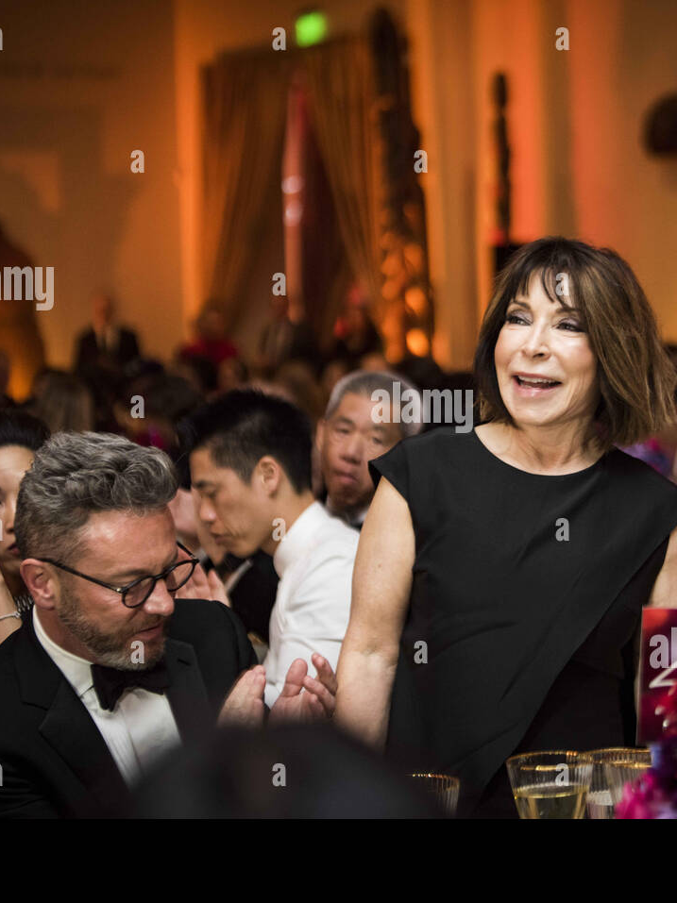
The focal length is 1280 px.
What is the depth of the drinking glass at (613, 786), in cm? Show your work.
Edges: (612, 748), (612, 817)
Physical span ≈ 9.2 cm
Apparent span = 817 - 748 = 69 px
Distance = focal length · physical span / apparent span = 1280 · 9.2 / 69 = 170.7 cm
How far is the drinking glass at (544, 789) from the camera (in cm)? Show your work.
Edges: (506, 770), (592, 770)
Physical span ≈ 11.1 cm
Apparent span = 592 - 506 = 86 px
Distance = focal length · physical span / apparent span = 1280 · 11.1 / 86 = 165.2 cm
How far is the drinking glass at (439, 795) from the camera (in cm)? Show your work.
Edges: (413, 773), (455, 816)
Physical span ≈ 7.5 cm
Apparent span = √((455 - 413)² + (816 - 773)²) = 60 px
Distance = focal length · physical span / apparent span = 1280 · 7.5 / 60 = 160.0 cm
